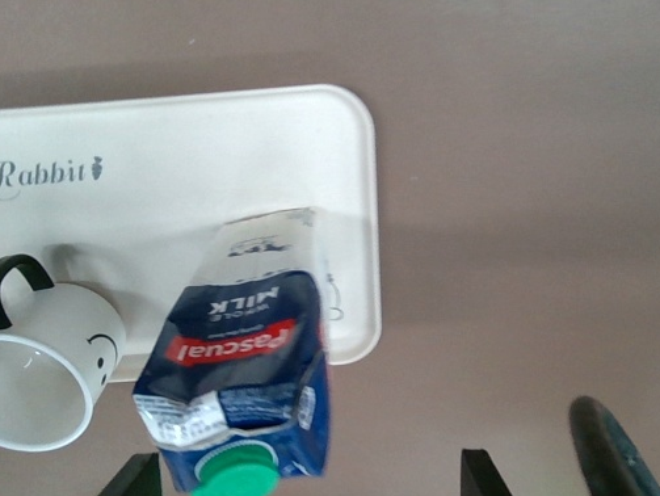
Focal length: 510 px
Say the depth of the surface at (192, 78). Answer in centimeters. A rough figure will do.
Maybe 34 cm.
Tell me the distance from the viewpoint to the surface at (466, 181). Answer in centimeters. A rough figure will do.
About 37 cm from the camera.
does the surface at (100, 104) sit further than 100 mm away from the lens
Yes
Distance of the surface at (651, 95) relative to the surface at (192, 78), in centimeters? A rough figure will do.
Close to 32 cm.
